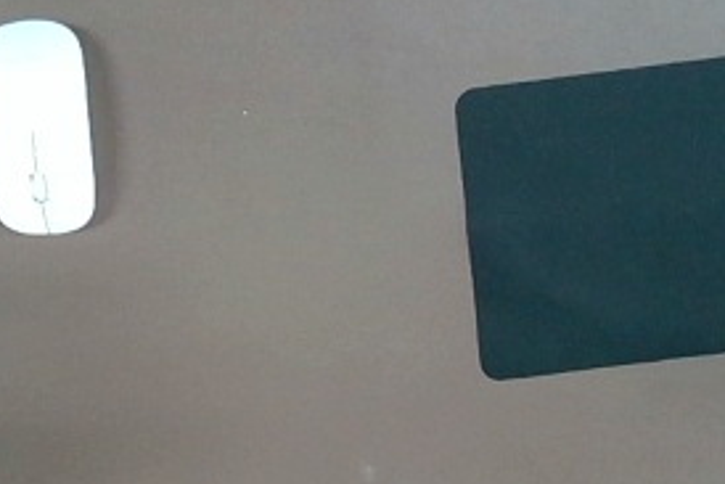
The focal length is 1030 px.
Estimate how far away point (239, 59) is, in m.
0.543
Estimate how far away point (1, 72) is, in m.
0.537
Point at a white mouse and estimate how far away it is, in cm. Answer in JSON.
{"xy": [33, 80], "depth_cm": 53.7}
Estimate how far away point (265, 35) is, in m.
0.540
